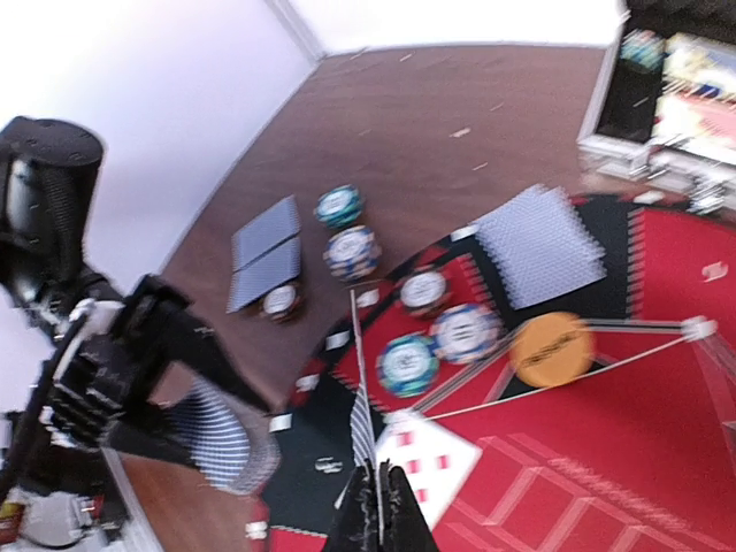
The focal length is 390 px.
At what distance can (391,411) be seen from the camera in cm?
25.9

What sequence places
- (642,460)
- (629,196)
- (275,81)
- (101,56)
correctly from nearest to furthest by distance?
1. (642,460)
2. (629,196)
3. (101,56)
4. (275,81)

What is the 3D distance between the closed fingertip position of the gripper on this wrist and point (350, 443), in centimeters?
18.2

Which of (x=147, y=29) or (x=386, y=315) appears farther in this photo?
(x=147, y=29)

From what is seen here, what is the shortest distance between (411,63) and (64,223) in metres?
0.463

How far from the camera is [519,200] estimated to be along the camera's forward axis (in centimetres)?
29.1

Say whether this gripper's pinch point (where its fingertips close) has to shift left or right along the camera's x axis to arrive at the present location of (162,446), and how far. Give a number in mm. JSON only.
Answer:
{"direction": "left", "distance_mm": 116}

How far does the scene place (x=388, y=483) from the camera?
81 mm

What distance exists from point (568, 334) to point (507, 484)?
3.94 inches

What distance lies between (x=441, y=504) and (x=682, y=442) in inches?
5.96

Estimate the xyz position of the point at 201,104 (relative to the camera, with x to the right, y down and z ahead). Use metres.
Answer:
(-0.276, -0.270, 0.546)

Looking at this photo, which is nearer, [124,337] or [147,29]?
[124,337]

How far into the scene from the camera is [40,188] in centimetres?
14.1

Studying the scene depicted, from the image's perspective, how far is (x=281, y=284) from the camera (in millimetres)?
367

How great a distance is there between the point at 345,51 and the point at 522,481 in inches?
26.39

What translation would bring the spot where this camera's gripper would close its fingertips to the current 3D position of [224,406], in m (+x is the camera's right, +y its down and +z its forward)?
(-0.079, 0.015, 0.093)

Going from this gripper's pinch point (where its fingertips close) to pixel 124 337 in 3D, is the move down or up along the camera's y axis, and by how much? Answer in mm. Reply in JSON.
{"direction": "up", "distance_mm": 21}

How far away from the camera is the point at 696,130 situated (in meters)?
0.213

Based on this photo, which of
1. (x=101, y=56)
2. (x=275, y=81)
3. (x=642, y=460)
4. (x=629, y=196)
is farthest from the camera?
(x=275, y=81)

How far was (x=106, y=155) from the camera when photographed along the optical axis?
0.458 m

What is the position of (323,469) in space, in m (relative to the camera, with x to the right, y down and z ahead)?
(-0.037, 0.144, 0.259)

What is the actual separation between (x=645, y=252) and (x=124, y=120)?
2.091ft

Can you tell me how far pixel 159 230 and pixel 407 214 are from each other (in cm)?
42.1

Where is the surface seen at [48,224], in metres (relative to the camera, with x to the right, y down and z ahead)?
(-0.171, -0.025, 0.155)

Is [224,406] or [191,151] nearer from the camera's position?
[224,406]

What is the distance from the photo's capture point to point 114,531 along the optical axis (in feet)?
1.032

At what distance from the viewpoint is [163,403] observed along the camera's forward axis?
0.382m
